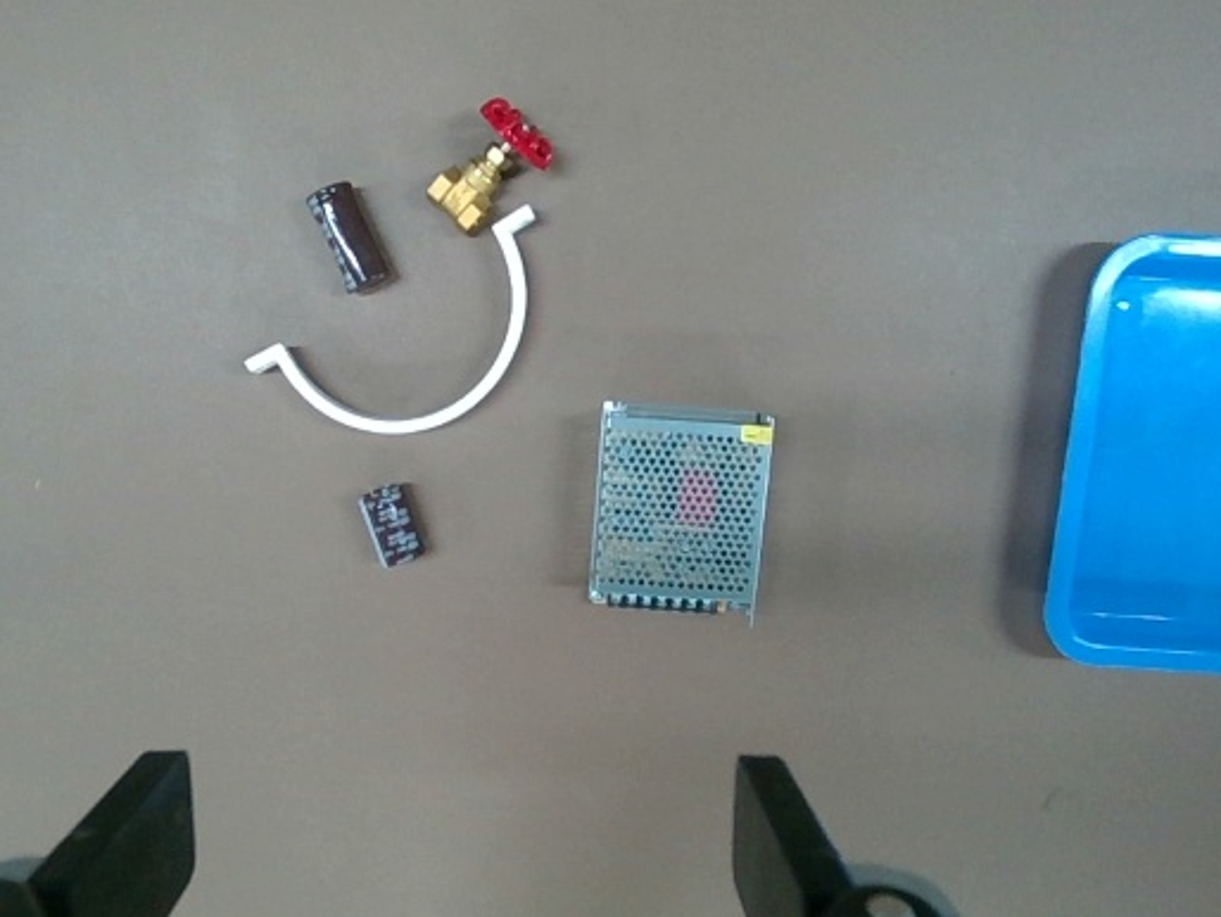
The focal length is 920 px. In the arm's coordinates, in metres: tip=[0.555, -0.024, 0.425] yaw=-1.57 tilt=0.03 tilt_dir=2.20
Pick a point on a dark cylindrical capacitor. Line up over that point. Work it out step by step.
Dark cylindrical capacitor: pixel (336, 207)
Spot straight below the gripper: (520, 484)
Gap right in the image ≈ -0.105 m
Gap up in the image ≈ 0.171 m
Image right, in the arm's axes = (cos(yaw), sin(yaw)) = (cos(-1.57), sin(-1.57)) = (0.001, -1.000)
Image up, in the arm's axes = (-sin(yaw), cos(yaw)) = (1.000, 0.001)
Move = gap right × image right + gap up × image up = -0.105 × (0.001, -1.000) + 0.171 × (1.000, 0.001) = (0.171, 0.105) m
Goal = tip + move = (0.555, -0.024) + (0.171, 0.105) = (0.726, 0.081) m
Length of the move = √(0.171² + 0.105²) = 0.201 m
Lined up to begin with (within 0.02 m)? 0.201 ≥ 0.02, so no
